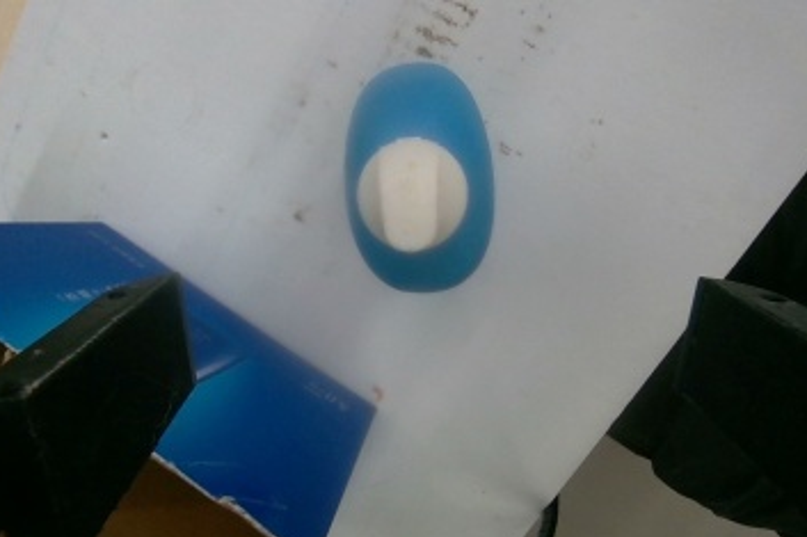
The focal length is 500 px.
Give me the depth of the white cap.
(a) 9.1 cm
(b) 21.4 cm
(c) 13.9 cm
(c) 13.9 cm

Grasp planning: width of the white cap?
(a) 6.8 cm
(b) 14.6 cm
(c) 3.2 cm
(c) 3.2 cm

